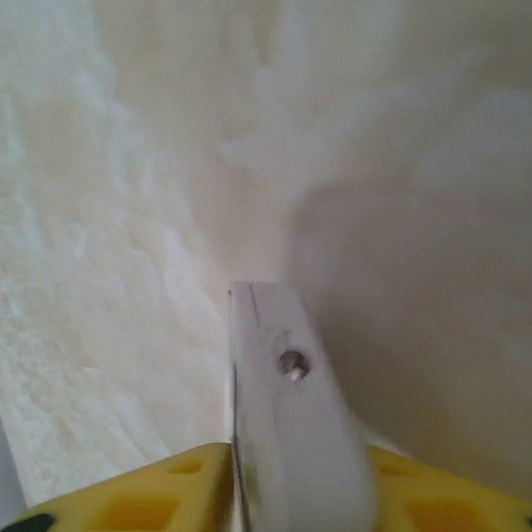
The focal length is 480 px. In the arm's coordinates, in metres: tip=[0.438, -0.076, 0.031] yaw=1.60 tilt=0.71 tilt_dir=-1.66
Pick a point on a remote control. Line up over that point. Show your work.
Remote control: pixel (284, 386)
Spot straight below the gripper: (345, 423)
Gap right in the image ≈ 0.008 m (measured parallel to the ground, though from here the point appears left of the landing spot)
Gap up in the image ≈ 0.028 m
Image right, in the arm's axes = (cos(yaw), sin(yaw)) = (cos(1.60), sin(1.60)) = (-0.029, 1.000)
Image up, in the arm's axes = (-sin(yaw), cos(yaw)) = (-1.000, -0.029)
Move = gap right × image right + gap up × image up = 0.008 × (-0.029, 1.000) + 0.028 × (-1.000, -0.029) = (-0.028, 0.007) m
Goal = tip + move = (0.438, -0.076) + (-0.028, 0.007) = (0.410, -0.069) m
Length of the move = √((-0.028)² + 0.007²) = 0.029 m
Lined up before moving (within 0.02 m)? 0.029 ≥ 0.02, so no
